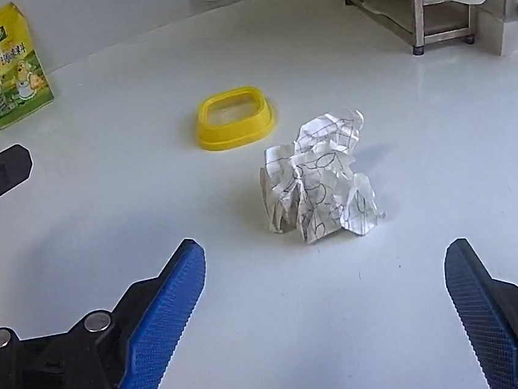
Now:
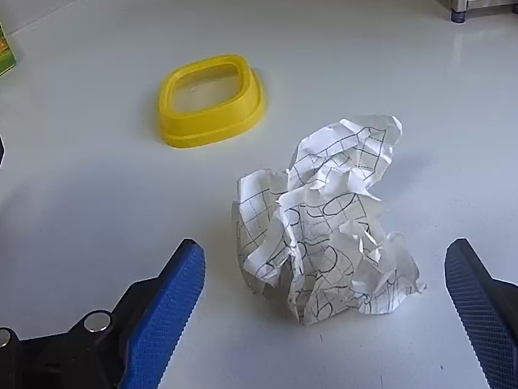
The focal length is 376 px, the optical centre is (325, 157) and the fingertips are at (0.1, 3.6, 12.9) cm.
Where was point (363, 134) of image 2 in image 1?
[339, 123]
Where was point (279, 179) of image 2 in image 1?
[289, 149]
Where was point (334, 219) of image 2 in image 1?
[324, 167]
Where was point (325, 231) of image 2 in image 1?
[319, 174]
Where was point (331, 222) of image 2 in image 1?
[322, 168]
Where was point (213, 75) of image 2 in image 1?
[237, 101]
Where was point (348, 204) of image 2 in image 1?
[331, 160]
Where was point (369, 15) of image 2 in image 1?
[351, 55]
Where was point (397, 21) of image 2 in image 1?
[373, 57]
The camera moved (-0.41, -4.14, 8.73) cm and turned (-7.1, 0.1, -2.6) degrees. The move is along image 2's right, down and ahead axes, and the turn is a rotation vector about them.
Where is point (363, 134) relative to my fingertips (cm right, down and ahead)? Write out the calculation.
Match in image 1: (339, 123)
Lens distortion: small
Without the rotation = (339, 123) rotated by (7.1, -0.1, 2.6) degrees = (341, 76)
Parallax in y = 76 − 134 = -58 px
Pixels from centre = 76 − 157 = -81 px
Depth = (focal length × move down − pixels from centre × move ahead) ÷ parallax = (376 × (-4.14) − (-81) × 8.73) ÷ (-58) = (-1556.64 − (-707.13)) ÷ (-58) = -849.51 ÷ (-58) = 14.6 cm
Right of the camera = (x − centre x) × depth ÷ focal length = (363 − 325) × 14.6 ÷ 376 = 1.5 cm
Down from the camera = (y − centre y) × depth ÷ focal length = (134 − 157) × 14.6 ÷ 376 = -0.9 cm
Offset = (right, down, depth) − fingertips = (1.5, -0.9, 14.6) − (0.1, 3.6, 12.9) = (1.4, -4.5, 1.7) cm
Between the fingers? no
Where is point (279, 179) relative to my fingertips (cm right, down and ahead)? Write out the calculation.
Match in image 1: (289, 149)
Lens distortion: small
Without the rotation = (289, 149) rotated by (7.1, -0.1, 2.6) degrees = (289, 100)
Parallax in y = 100 − 179 = -79 px
Pixels from centre = 100 − 157 = -57 px
Depth = (focal length × move down − pixels from centre × move ahead) ÷ parallax = (376 × (-4.14) − (-57) × 8.73) ÷ (-79) = (-1556.64 − (-497.61)) ÷ (-79) = -1059.03 ÷ (-79) = 13.4 cm
Right of the camera = (x − centre x) × depth ÷ focal length = (279 − 325) × 13.4 ÷ 376 = -1.6 cm
Down from the camera = (y − centre y) × depth ÷ focal length = (179 − 157) × 13.4 ÷ 376 = 0.8 cm
Offset = (right, down, depth) − fingertips = (-1.6, 0.8, 13.4) − (0.1, 3.6, 12.9) = (-1.7, -2.8, 0.5) cm
Between the fingers? no
